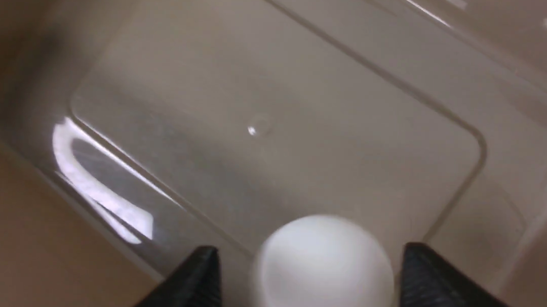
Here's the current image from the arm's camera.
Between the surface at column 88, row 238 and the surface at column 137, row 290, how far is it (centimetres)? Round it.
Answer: 3 centimetres
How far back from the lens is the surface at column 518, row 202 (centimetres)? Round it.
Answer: 18 centimetres
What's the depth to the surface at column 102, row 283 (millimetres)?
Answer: 178 millimetres
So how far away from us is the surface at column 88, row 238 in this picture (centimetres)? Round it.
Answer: 20 centimetres
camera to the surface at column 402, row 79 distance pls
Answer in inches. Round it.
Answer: 8 inches
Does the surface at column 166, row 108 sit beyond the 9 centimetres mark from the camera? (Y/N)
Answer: Y
